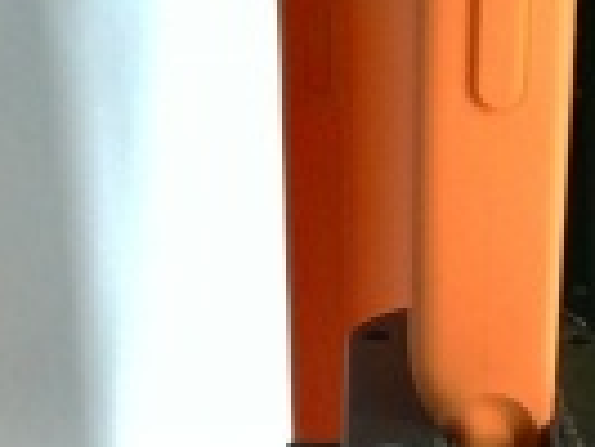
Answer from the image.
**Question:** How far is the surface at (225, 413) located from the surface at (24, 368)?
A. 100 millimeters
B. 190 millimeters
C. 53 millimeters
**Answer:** A. 100 millimeters

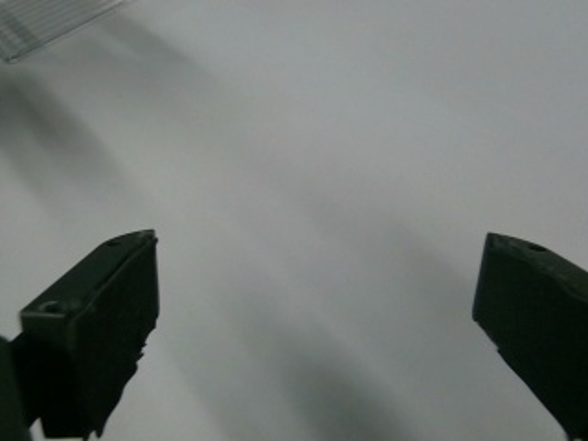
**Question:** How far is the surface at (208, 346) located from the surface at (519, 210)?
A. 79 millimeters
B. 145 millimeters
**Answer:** B. 145 millimeters

